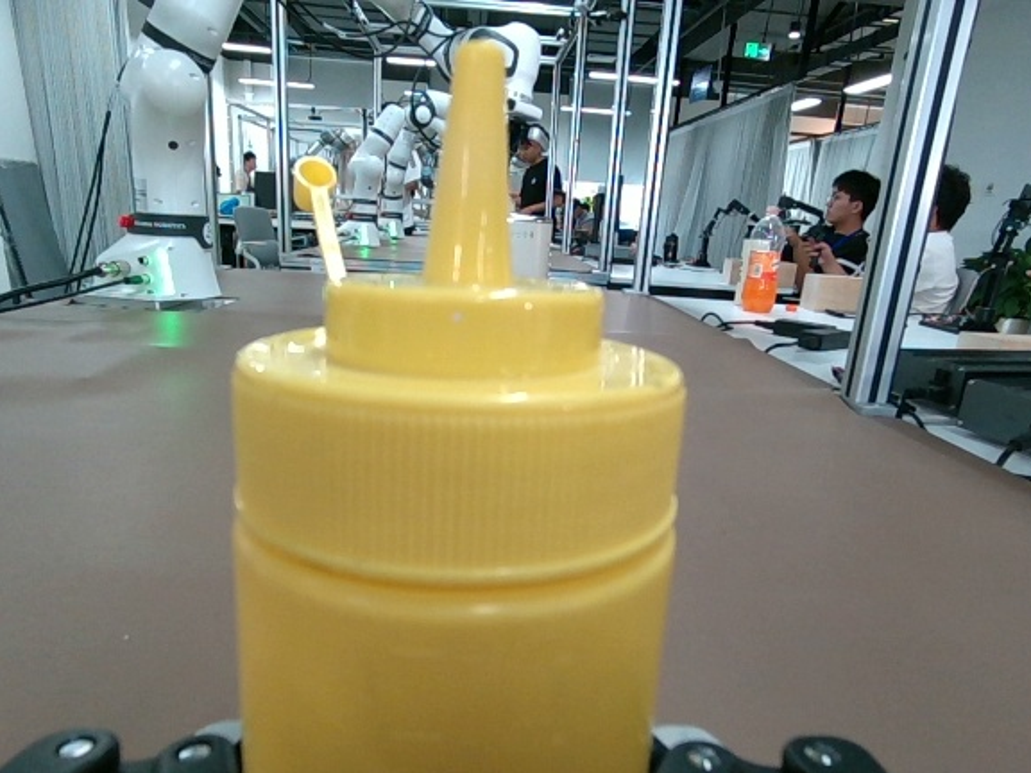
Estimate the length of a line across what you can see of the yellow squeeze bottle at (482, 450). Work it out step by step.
Real span ≈ 5.5 cm
Endpoints: (235, 450), (681, 450)
Apparent span = 681 - 235 = 446 px
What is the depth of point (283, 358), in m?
0.08
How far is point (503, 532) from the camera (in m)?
0.07
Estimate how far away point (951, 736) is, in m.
0.27
